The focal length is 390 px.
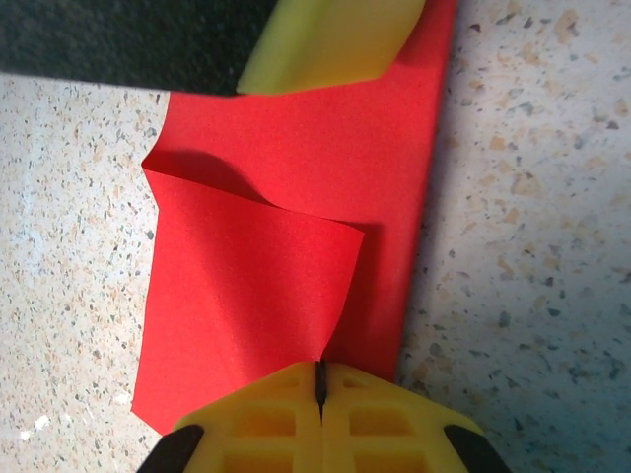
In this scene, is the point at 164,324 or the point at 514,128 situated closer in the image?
the point at 514,128

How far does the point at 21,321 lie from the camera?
0.20 metres

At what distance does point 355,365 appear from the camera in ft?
0.30

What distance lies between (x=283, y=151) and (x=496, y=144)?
52 mm

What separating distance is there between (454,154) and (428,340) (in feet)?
0.14

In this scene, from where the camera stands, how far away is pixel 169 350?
13.4cm

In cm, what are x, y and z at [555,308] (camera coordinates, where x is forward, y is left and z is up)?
(7.2, -4.5, -1.3)

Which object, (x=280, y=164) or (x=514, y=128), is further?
(x=280, y=164)

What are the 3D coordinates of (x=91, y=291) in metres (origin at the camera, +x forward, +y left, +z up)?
(0.163, 0.096, -0.022)

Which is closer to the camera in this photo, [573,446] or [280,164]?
[573,446]

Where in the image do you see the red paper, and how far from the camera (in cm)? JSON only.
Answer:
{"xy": [256, 286], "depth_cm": 10.8}

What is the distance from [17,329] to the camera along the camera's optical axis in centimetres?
20.4

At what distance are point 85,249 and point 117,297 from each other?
0.100 ft

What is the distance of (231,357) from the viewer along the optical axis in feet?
0.38

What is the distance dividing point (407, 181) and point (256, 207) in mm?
44

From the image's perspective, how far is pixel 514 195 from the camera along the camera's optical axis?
2.99 inches

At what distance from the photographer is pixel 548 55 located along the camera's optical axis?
0.07m

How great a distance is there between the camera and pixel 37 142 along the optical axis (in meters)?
0.19
